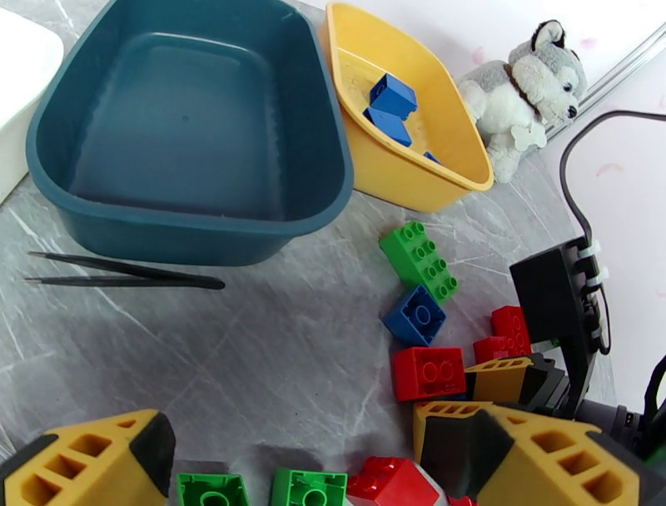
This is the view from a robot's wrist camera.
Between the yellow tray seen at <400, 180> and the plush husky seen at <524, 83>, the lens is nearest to the yellow tray.
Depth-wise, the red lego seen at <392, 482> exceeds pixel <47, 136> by 4.0 cm.
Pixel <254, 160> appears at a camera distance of 22.9 cm.
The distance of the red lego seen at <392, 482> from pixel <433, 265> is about 15.7 cm.
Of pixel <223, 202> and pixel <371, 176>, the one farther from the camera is pixel <371, 176>.
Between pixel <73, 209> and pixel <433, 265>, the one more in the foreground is pixel <73, 209>.
